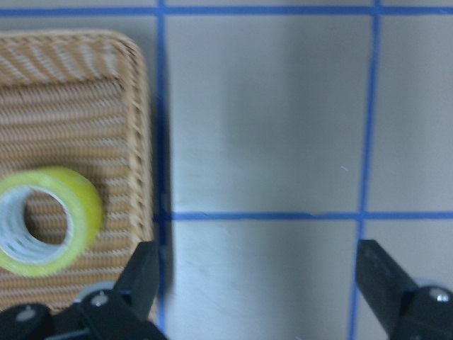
Aiming the tool tip at the tape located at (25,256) without moving forward requires 23cm left and 9cm down.
Ignoring sideways offset, the tape is ahead of the fingertips along the tool axis by 16cm.
